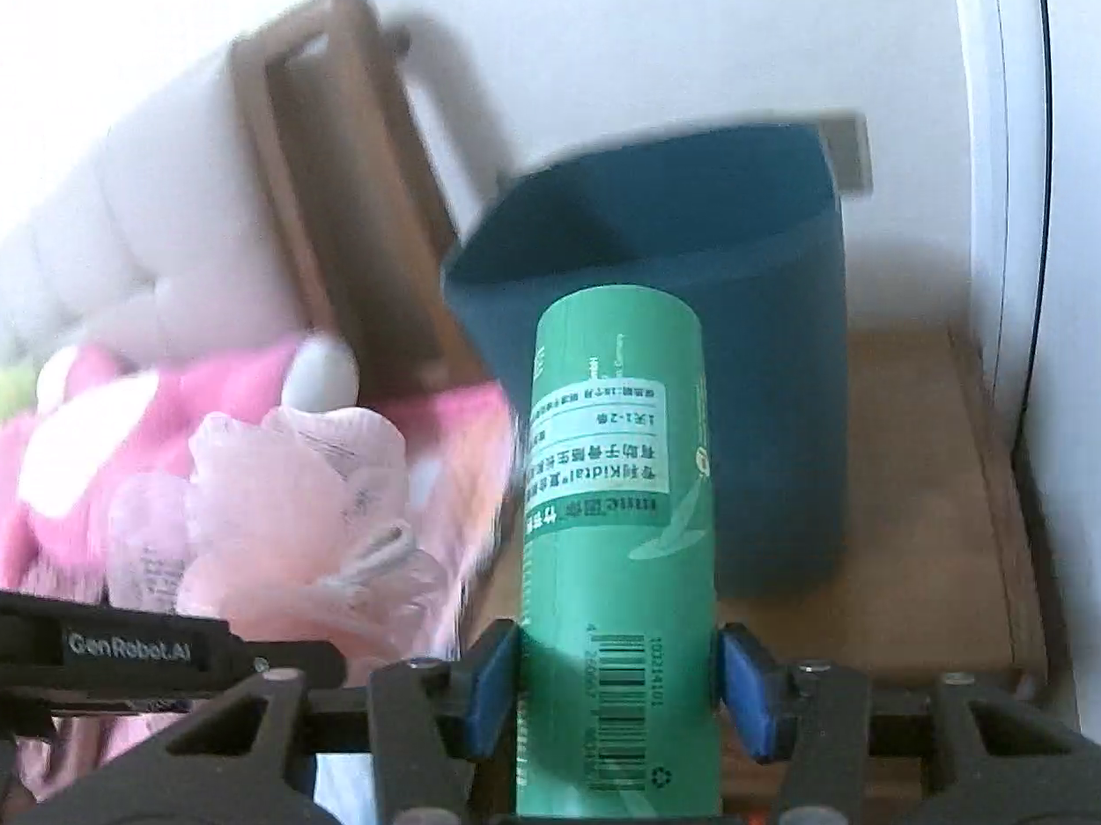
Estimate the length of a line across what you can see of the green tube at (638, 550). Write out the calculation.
Physical size: about 3.8 cm
Edge pixels: (524, 554), (713, 549)
Apparent size = sqrt((713 - 524)^2 + (554 - 549)^2) = 189 px
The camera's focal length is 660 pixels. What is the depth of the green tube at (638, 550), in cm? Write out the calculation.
Depth = focal length * physical size / apparent size = 660 * 3.8 / 189 = 13.3 cm
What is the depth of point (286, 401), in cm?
56.9
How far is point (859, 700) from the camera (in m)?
0.08
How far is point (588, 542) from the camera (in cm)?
12.4
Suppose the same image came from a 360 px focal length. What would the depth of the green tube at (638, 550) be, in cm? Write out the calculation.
Depth = focal length * physical size / apparent size = 360 * 3.8 / 189 = 7.2 cm
